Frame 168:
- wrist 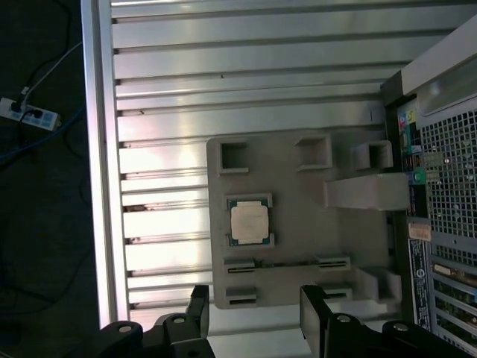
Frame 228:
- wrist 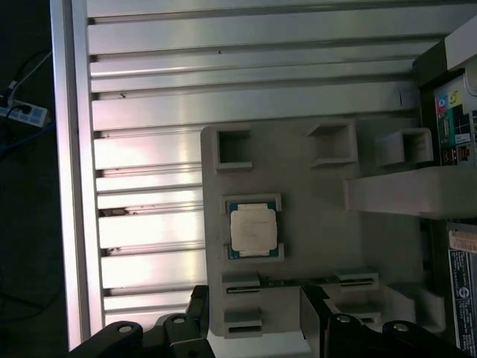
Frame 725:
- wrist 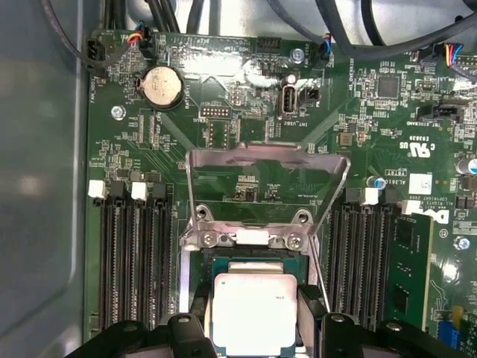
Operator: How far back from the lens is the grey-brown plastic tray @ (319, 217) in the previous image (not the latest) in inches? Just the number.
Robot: 11.6
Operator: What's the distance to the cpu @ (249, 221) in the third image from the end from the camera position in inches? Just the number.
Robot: 13.5
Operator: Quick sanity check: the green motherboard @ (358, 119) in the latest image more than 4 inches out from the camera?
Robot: yes
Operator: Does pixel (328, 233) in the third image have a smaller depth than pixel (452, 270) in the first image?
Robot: yes
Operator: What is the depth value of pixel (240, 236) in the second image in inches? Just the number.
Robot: 10.9
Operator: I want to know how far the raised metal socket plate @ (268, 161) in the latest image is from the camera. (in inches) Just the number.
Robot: 6.4
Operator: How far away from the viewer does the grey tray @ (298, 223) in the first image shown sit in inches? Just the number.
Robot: 14.2
